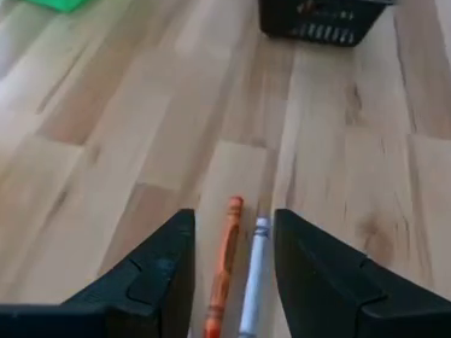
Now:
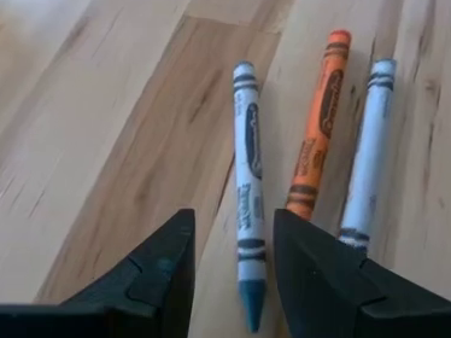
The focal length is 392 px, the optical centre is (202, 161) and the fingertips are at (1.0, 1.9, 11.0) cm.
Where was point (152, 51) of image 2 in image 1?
[115, 212]
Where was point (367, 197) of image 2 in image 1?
[254, 309]
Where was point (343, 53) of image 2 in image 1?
[237, 213]
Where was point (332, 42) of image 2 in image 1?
[231, 205]
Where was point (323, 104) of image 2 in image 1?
[227, 250]
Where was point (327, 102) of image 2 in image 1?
[229, 248]
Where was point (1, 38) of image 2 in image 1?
[7, 202]
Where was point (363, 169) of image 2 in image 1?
[251, 291]
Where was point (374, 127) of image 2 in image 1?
[257, 263]
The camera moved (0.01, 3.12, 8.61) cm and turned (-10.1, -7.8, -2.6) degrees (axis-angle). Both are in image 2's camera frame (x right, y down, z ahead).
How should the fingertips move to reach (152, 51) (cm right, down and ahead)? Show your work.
Same point in image 1: (115, 212)
Lens distortion: small
Corrected for the turn = (115, 212) rotated by (10.1, 7.8, 2.6) degrees = (170, 139)
Parallax in y = 139 − 51 = 88 px
Pixels from centre = 139 − 161 = -22 px
Depth = (focal length × move down − pixels from centre × move ahead) / parallax = (392 × 3.12 − (-22) × 8.61) / 88 = (1223.04 − (-189.42)) / 88 = 1412.46 / 88 = 16.1 cm
Right of the camera = (x − centre x) × depth / focal length = (152 − 202) × 16.1 / 392 = -2.1 cm
Down from the camera = (y − centre y) × depth / focal length = (51 − 161) × 16.1 / 392 = -4.5 cm
Offset = (right, down, depth) − fingertips = (-2.1, -4.5, 16.1) − (1.0, 1.9, 11.0) = (-3.1, -6.4, 5.1) cm
Between the fingers? no
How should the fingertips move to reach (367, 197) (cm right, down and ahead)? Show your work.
Same point in image 1: (254, 309)
Lens distortion: small
Corrected for the turn = (254, 309) rotated by (10.1, 7.8, 2.6) degrees = (301, 240)
Parallax in x = 301 − 367 = -66 px
Pixels from centre = 301 − 202 = 99 px
Depth = (focal length × move right − pixels from centre × move ahead) / parallax = (392 × 0.01 − 99 × 8.61) / (-66) = (3.92 − 852.39) / (-66) = -848.47 / (-66) = 12.9 cm
Right of the camera = (x − centre x) × depth / focal length = (367 − 202) × 12.9 / 392 = 5.4 cm
Down from the camera = (y − centre y) × depth / focal length = (197 − 161) × 12.9 / 392 = 1.2 cm
Offset = (right, down, depth) − fingertips = (5.4, 1.2, 12.9) − (1.0, 1.9, 11.0) = (4.4, -0.7, 1.9) cm
Between the fingers? no
